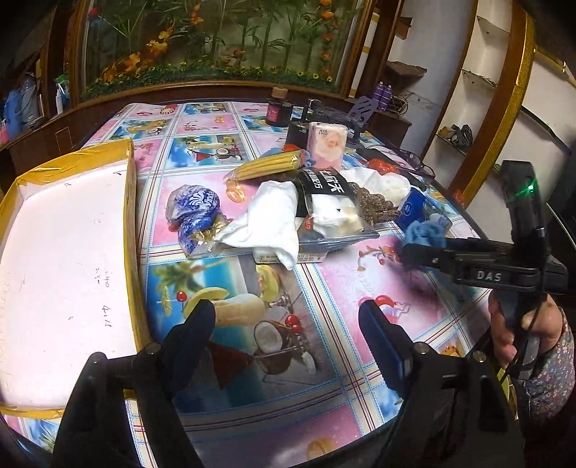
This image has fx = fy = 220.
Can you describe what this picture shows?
A table with a colorful printed cover holds a pile of packets, cloths and other household items, with a white bin or board with a yellow rim on the left and a person's hand holding a black gripper on the right.

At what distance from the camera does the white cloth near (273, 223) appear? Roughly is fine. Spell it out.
one hundred seventy-five millimetres

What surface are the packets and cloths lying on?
They are on a table with a colorful, food-patterned cover.

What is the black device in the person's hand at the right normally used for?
Gripping and picking up objects

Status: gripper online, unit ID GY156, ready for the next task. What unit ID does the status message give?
GY156

